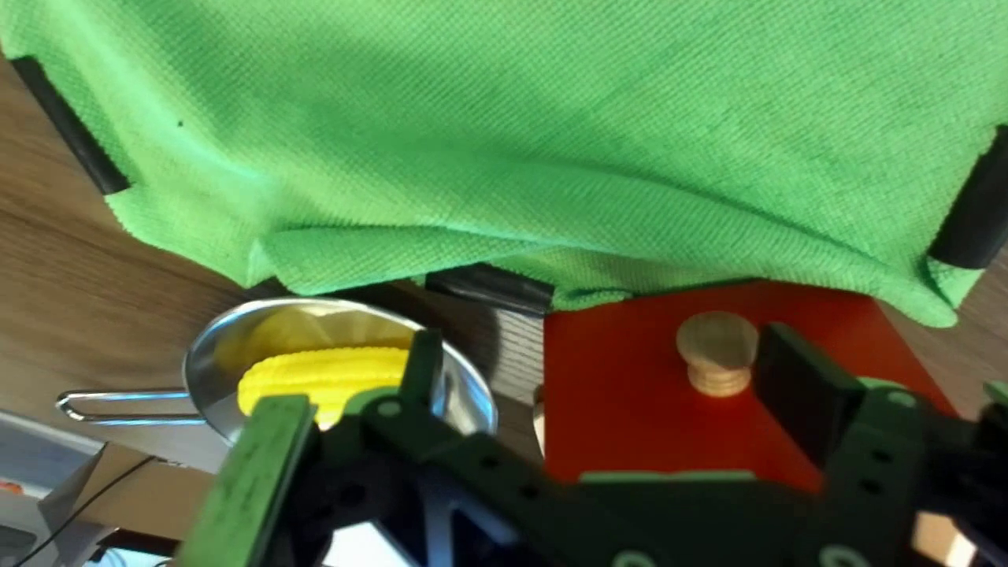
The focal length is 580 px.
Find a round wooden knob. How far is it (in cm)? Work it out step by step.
Location: (716, 346)
Edges: (717, 311), (717, 398)
Size in pixels = 398 - 311 = 87 px
Physical size ≈ 2.9 cm
Depth = focal length * physical size / size in pixels = 580 * 2.9 / 87 = 19.3 cm
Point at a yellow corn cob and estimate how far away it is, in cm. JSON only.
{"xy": [323, 378], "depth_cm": 24.3}
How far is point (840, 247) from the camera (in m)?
0.208
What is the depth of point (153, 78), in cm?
17.0
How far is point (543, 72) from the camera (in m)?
0.180
